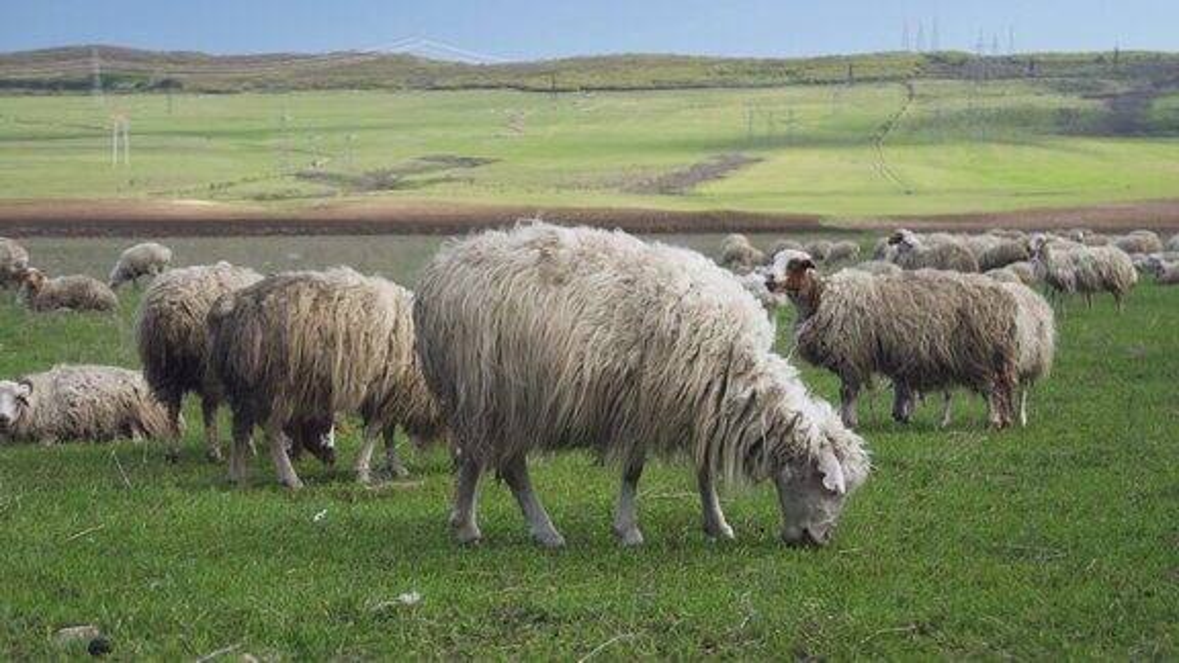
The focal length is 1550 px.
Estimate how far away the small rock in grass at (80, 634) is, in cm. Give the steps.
Endpoints: (52, 638), (101, 635)
Actual span ≈ 26.2 cm
Apparent span = √((101 - 52)² + (638 - 635)²) = 49 px
Depth = focal length · actual span / apparent span = 1550 · 26.2 / 49 = 828.8 cm
